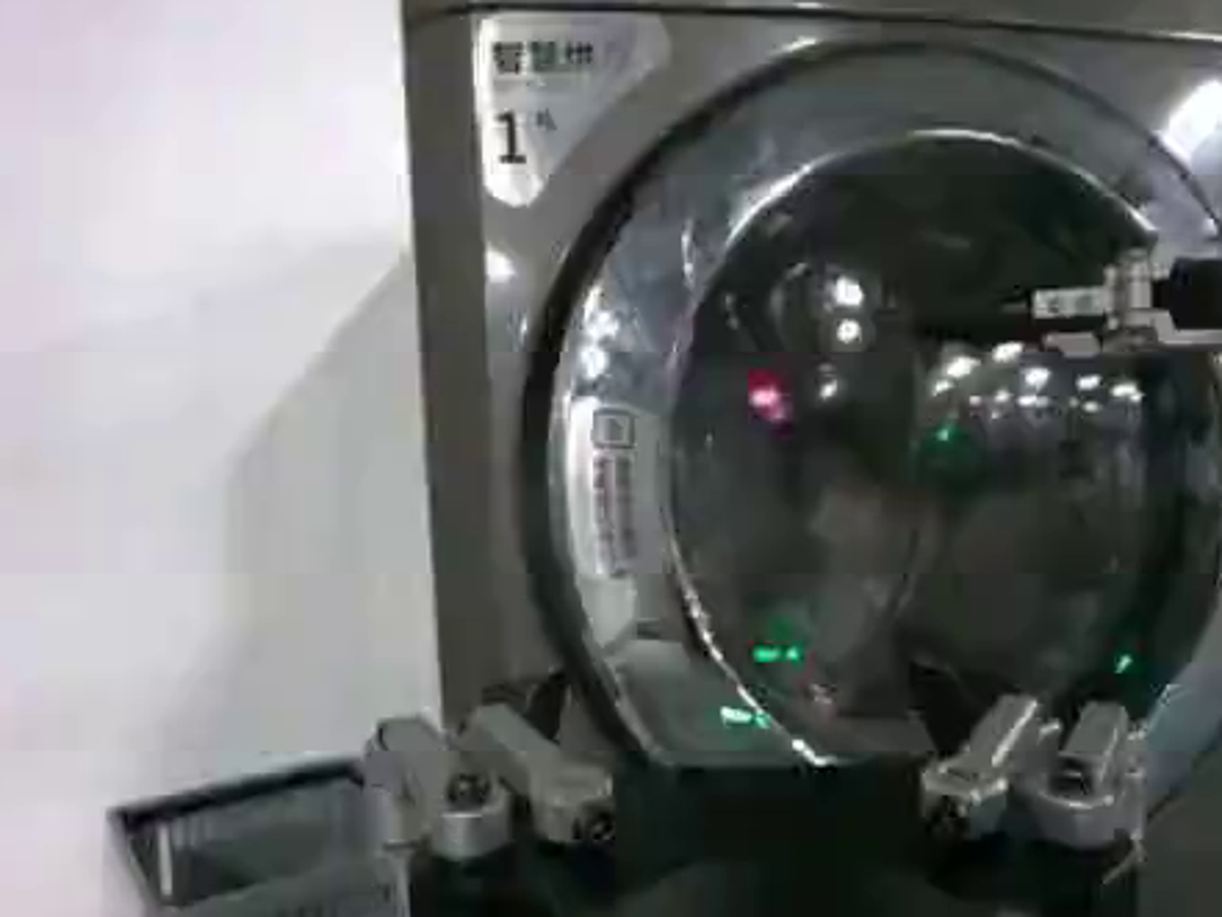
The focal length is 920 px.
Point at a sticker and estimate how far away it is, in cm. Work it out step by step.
Location: (613, 436)
Edges: (610, 404), (617, 576)
Size in the image = sqrt((617 - 610)**2 + (576 - 404)**2) = 172 px
Physical size ~ 10.9 cm
Depth = focal length * physical size / size in the image = 920 * 10.9 / 172 = 58.3 cm
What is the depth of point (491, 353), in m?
0.574
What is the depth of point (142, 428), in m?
1.279
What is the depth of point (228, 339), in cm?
131.0
